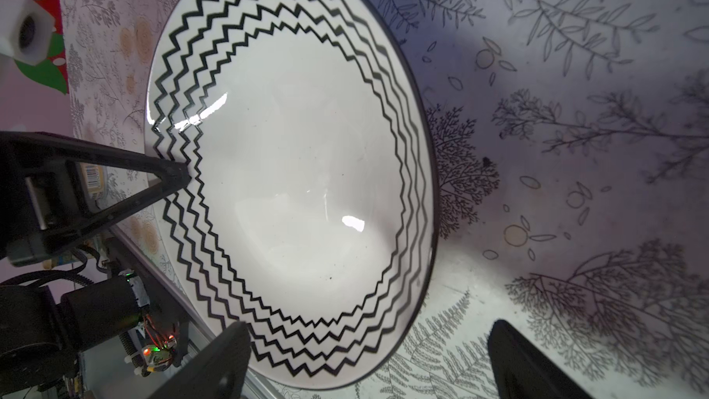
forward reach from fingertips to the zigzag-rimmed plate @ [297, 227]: 8.4 cm
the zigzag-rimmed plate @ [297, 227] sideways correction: Left 4.6 cm
